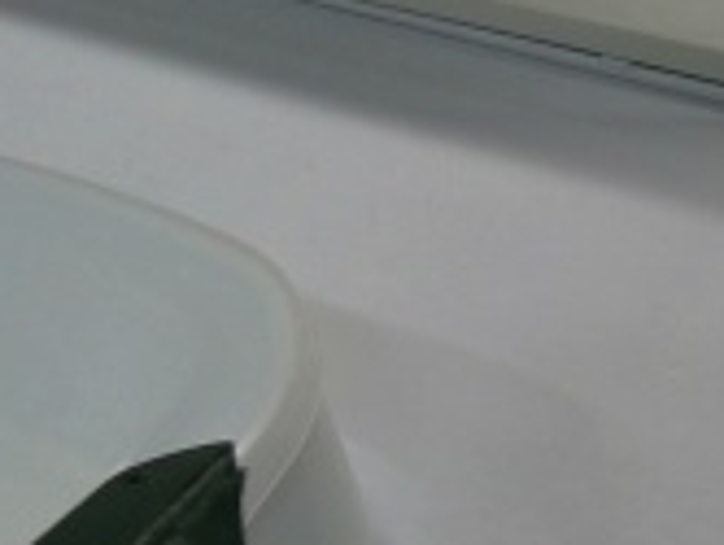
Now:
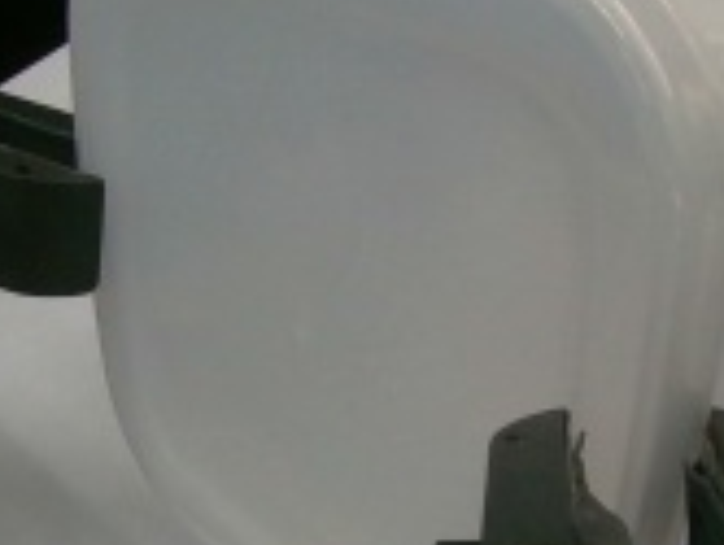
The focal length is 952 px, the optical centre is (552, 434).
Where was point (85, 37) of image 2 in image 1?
out of view
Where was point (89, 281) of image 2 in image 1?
moved
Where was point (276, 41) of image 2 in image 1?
out of view
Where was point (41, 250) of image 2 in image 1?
moved
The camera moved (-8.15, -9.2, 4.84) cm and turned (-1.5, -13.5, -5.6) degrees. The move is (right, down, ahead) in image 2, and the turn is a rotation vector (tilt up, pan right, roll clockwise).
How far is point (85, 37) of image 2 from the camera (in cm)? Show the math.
In image 1: out of view, so can't triangulate
Depth by eye ≈ 17.0 cm
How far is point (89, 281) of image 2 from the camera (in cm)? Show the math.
In image 1: it moved, so can't triangulate
Depth by eye ≈ 17.8 cm
